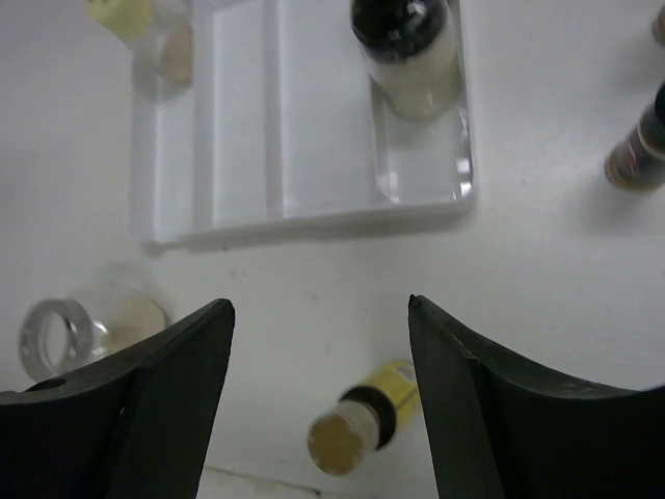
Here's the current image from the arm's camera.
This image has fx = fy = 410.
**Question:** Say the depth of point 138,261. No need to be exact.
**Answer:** 44cm

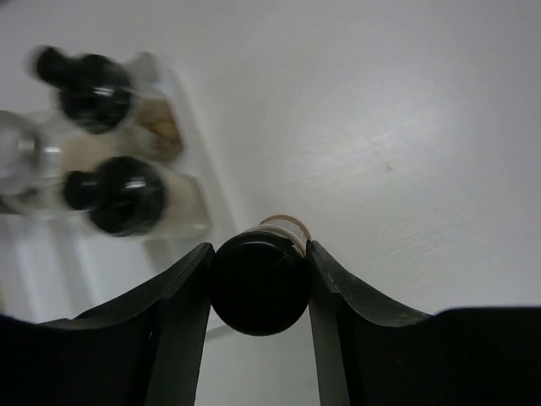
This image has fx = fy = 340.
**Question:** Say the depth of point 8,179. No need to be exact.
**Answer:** 26cm

